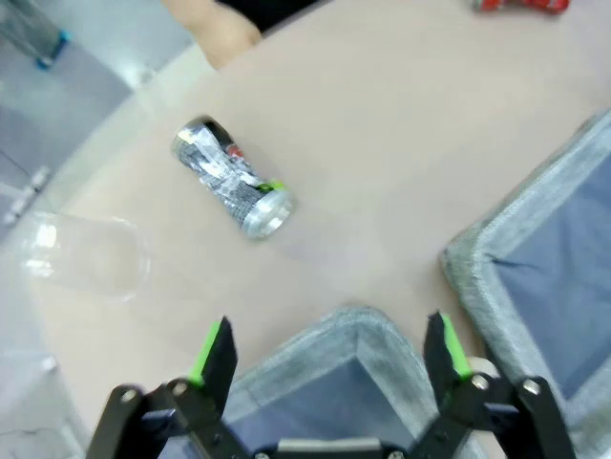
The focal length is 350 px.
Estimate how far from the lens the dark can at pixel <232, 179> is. 28.2 centimeters
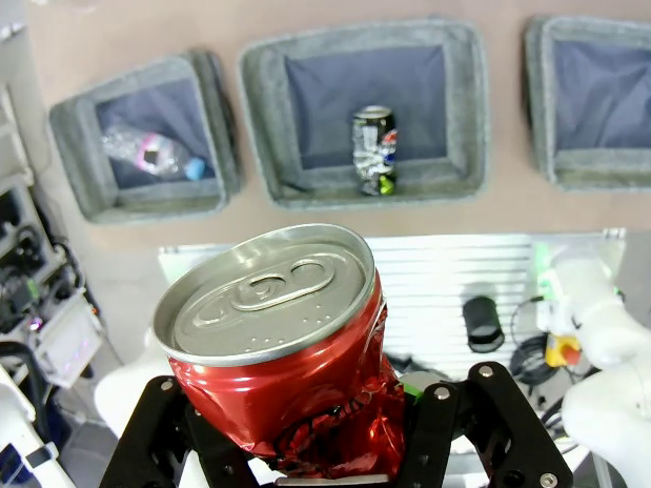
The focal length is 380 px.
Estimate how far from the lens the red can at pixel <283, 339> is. 8.7 centimeters
